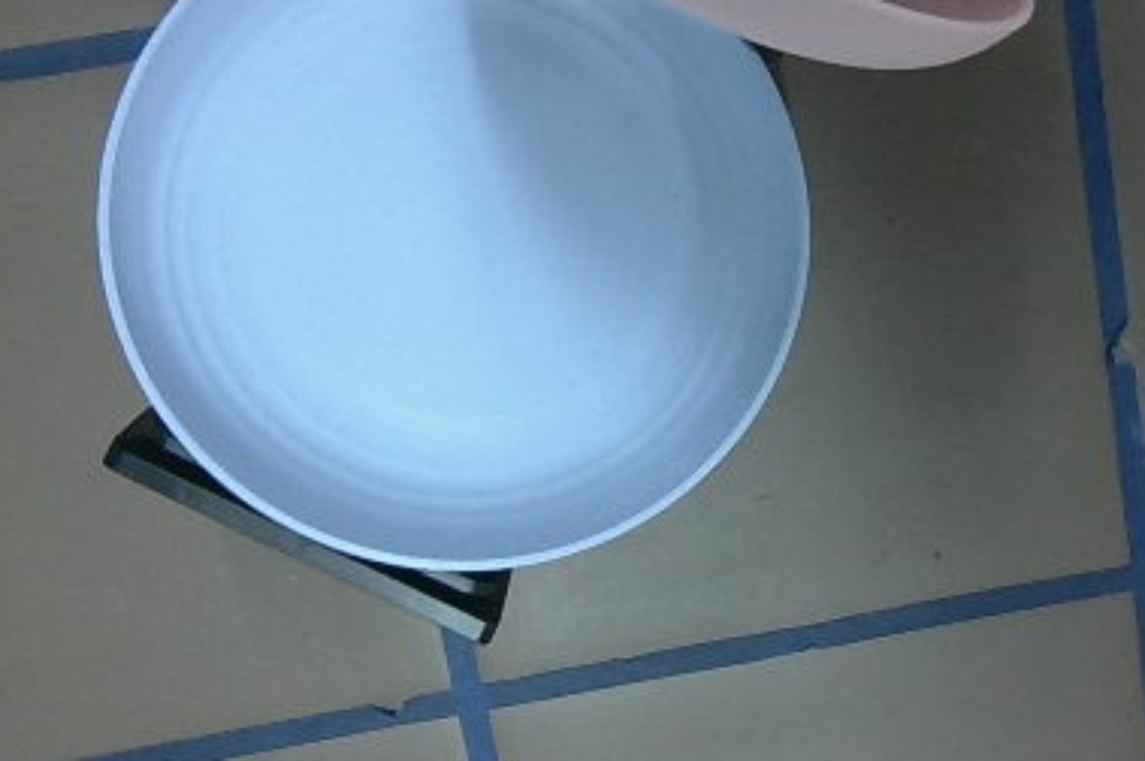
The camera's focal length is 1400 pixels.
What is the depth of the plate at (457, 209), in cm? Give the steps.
Physical size ≈ 19.8 cm
Edges: (135, 72), (750, 415)
Apparent size = √((750 − 135)² + (415 − 72)²) = 704 px
Depth = focal length × physical size ÷ apparent size = 1400 × 19.8 ÷ 704 = 39.4 cm
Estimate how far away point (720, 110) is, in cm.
42.9
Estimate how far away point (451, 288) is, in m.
0.439
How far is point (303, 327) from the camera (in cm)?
42.9
